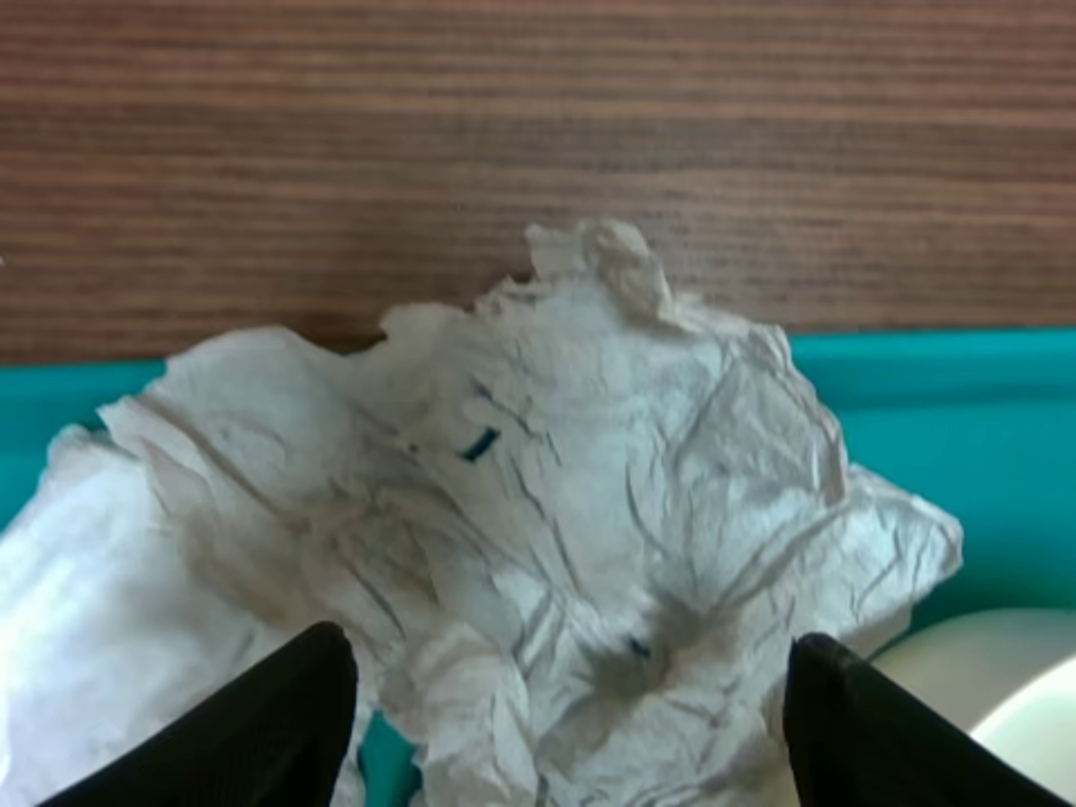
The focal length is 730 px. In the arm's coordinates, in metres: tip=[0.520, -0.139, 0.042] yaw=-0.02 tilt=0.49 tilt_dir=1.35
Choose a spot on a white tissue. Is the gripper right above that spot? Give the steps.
White tissue: pixel (543, 492)
Going straight down, the gripper lands at: (549, 606)
Offset right in the image ~ -0.001 m
Offset up in the image ~ 0.020 m
Image right, in the arm's axes = (cos(yaw), sin(yaw)) = (cos(-0.02), sin(-0.02)) = (1.000, -0.020)
Image up, in the arm's axes = (-sin(yaw), cos(yaw)) = (0.020, 1.000)
Move = offset right * image right + offset up * image up = -0.001 * (1.000, -0.020) + 0.020 * (0.020, 1.000) = (-0.001, 0.020) m
Target = tip + move = (0.520, -0.139) + (-0.001, 0.020) = (0.519, -0.119) m
Length of the move = sqrt((-0.001)**2 + 0.020**2) = 0.02002 m
Lined up (within 0.02 m)? 0.02002 >= 0.02, so no
